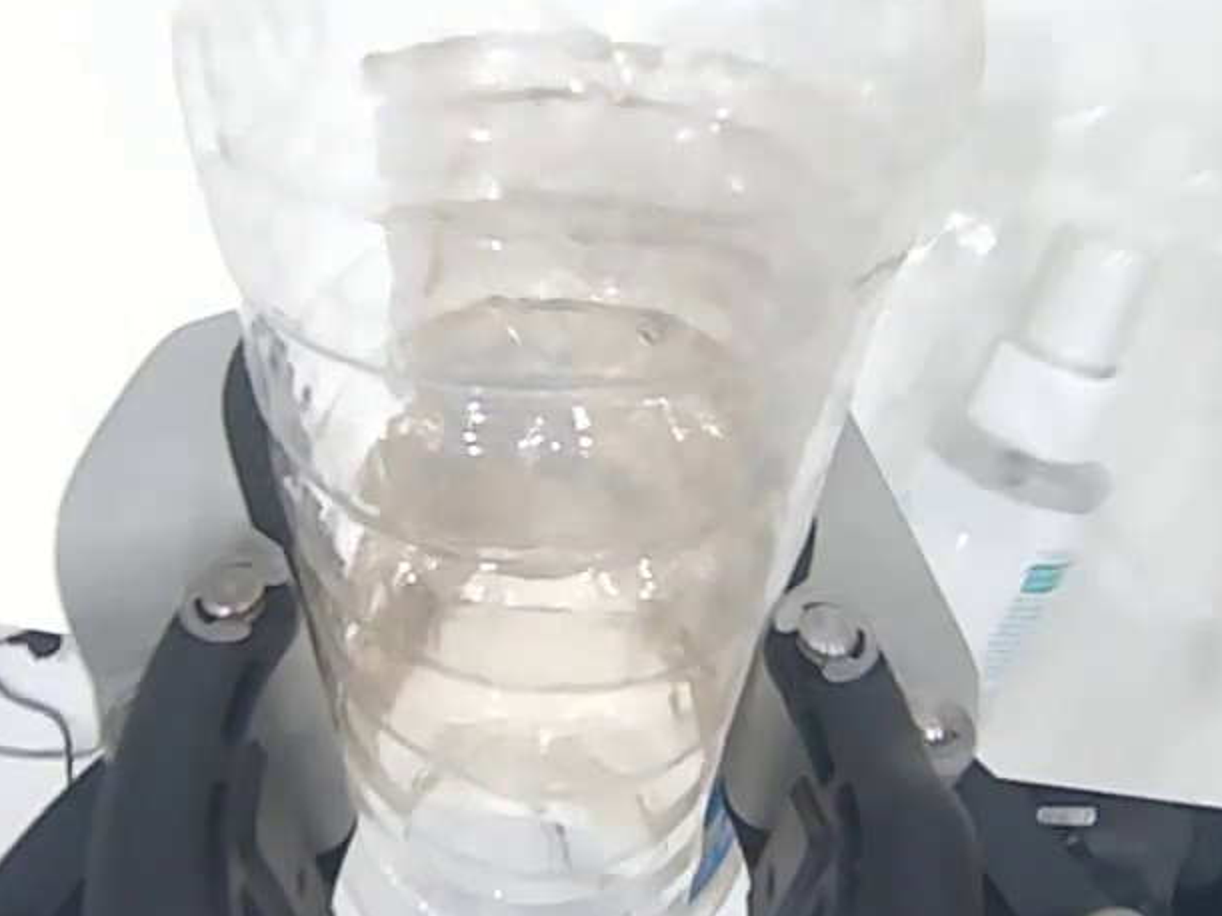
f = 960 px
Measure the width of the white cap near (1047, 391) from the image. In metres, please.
0.020 metres.
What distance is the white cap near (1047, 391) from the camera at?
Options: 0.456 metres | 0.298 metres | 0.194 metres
0.194 metres
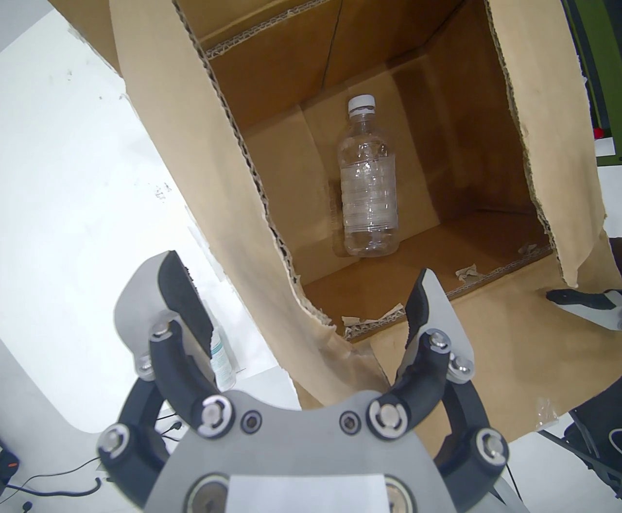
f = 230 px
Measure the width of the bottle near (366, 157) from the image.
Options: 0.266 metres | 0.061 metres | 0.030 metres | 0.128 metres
0.061 metres
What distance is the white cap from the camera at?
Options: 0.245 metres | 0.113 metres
0.245 metres
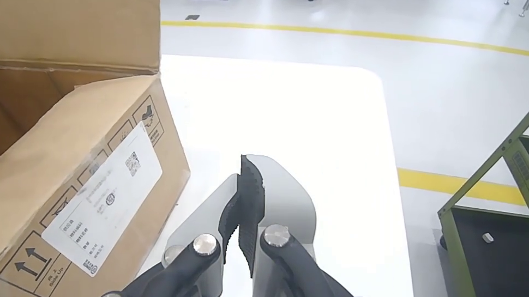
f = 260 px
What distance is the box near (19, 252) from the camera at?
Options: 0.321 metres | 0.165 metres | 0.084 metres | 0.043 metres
0.165 metres
